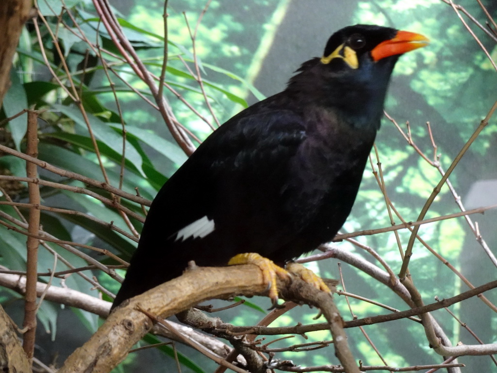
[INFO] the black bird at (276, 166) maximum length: 28.9 cm
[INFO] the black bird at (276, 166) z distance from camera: 48.5 cm
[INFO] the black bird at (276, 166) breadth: 10.8 cm
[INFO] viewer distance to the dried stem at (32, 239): 48.2 cm
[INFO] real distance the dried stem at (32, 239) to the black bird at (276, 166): 17.2 cm
